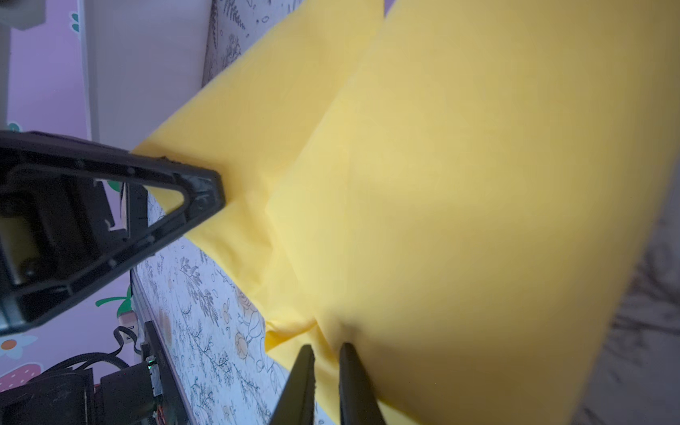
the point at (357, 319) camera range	9 cm
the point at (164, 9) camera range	15 cm
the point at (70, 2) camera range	42 cm
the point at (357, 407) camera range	7 cm
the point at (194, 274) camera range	24 cm
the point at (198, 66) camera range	18 cm
